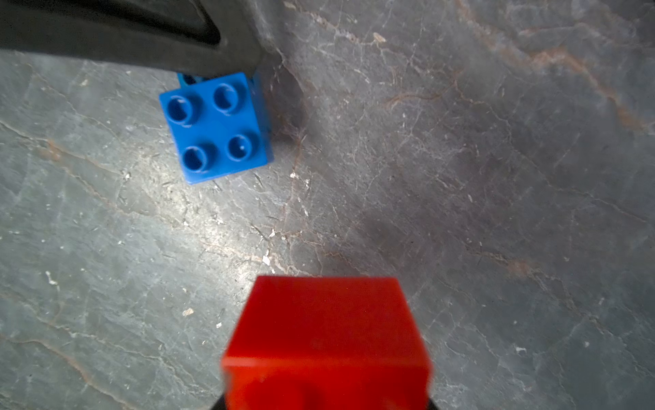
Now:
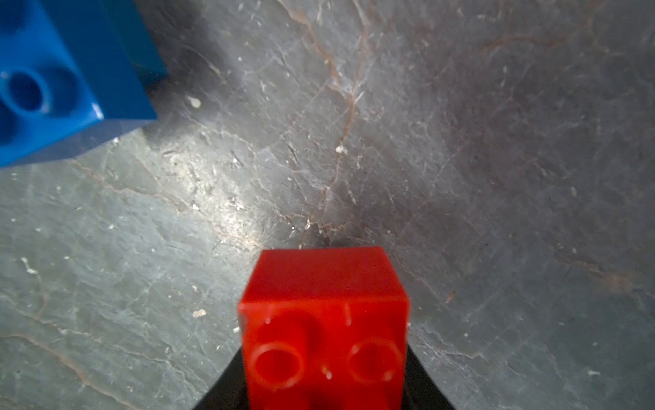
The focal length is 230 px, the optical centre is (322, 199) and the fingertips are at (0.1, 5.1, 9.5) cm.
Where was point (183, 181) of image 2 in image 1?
[177, 204]
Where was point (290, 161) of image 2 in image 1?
[257, 185]
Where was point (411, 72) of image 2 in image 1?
[339, 120]
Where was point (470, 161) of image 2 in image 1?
[389, 179]
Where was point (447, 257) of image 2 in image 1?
[383, 254]
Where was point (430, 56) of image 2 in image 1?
[350, 109]
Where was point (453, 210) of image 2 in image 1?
[382, 216]
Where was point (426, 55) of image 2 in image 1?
[347, 109]
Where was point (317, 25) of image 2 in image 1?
[271, 93]
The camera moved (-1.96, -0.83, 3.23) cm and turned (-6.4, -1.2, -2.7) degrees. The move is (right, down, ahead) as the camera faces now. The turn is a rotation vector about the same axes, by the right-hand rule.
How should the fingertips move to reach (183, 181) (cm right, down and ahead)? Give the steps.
Match in image 1: (177, 204)
Lens distortion: small
Corrected for the turn = (177, 204) rotated by (6.4, 1.2, 2.7) degrees = (183, 172)
Parallax in y = 172 - 181 = -9 px, too small to triangulate
Depth ≈ 9.3 cm
Right of the camera = (x - centre x) * depth / focal length = (183 - 322) * 9.3 / 230 = -5.6 cm
Down from the camera = (y - centre y) * depth / focal length = (181 - 199) * 9.3 / 230 = -0.7 cm
From the fingertips = (right, down, depth) - fingertips = (-5.6, -0.7, 9.3) - (0.1, 5.1, 9.5) = (-5.7, -5.8, -0.2) cm
If I closed now, would that point be between the fingertips? no
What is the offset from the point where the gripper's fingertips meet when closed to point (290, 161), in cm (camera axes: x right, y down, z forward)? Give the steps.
Match in image 1: (257, 185)
Lens distortion: small
Corrected for the turn = (257, 185) rotated by (6.4, 1.2, 2.7) degrees = (263, 156)
Parallax in x = 263 - 290 = -27 px
Pixels from centre = 263 - 322 = -59 px
Depth = (focal length * move right - pixels from centre * move ahead) / parallax = (230 * (-1.96) - (-59) * 3.23) / (-27) = (-450.8 - (-190.57)) / (-27) = -260.23 / (-27) = 9.6 cm
Right of the camera = (x - centre x) * depth / focal length = (290 - 322) * 9.6 / 230 = -1.3 cm
Down from the camera = (y - centre y) * depth / focal length = (161 - 199) * 9.6 / 230 = -1.6 cm
From the fingertips = (right, down, depth) - fingertips = (-1.3, -1.6, 9.6) - (0.1, 5.1, 9.5) = (-1.4, -6.7, 0.1) cm
If I closed now, would that point be between the fingertips? no
